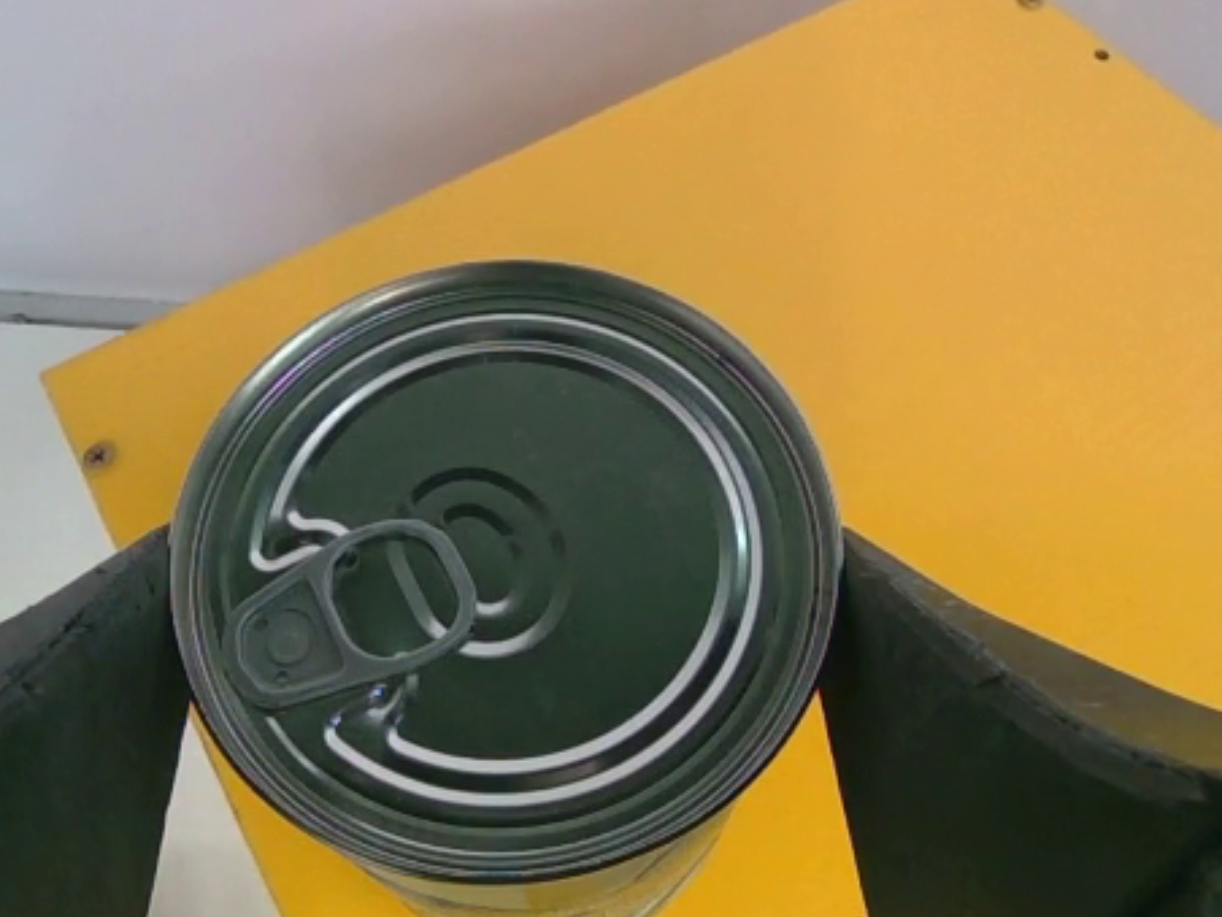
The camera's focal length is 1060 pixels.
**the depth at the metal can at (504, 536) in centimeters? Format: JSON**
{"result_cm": 13.6}

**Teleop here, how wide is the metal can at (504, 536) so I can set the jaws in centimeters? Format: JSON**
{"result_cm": 8.0}

